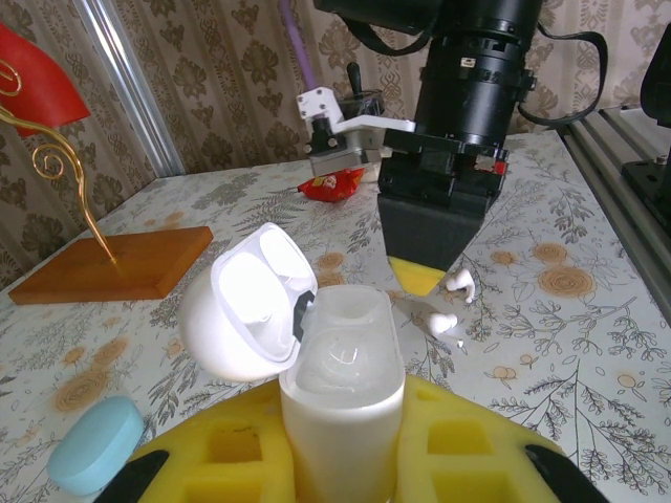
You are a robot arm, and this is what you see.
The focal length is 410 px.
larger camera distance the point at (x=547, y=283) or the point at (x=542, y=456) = the point at (x=547, y=283)
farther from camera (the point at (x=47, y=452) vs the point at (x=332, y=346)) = the point at (x=47, y=452)
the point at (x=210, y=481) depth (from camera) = 6.2 centimeters
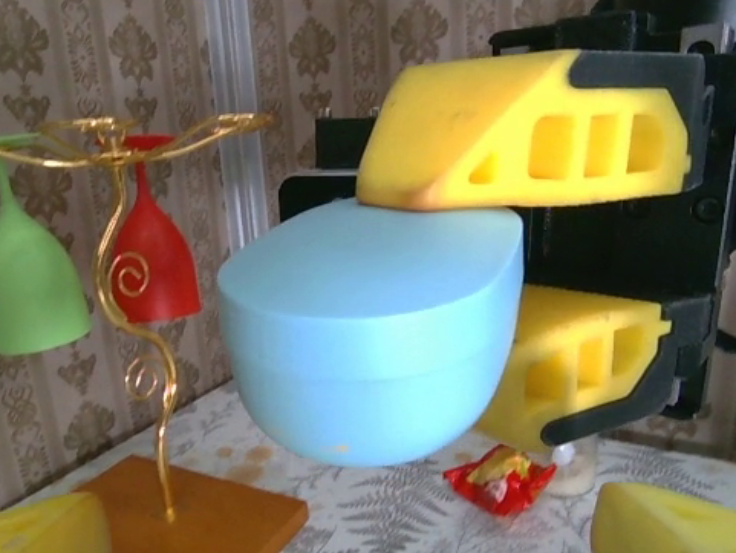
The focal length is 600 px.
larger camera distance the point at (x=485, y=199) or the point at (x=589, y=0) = the point at (x=589, y=0)
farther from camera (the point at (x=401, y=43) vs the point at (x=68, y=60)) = the point at (x=401, y=43)
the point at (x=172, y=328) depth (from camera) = 74.3 centimeters
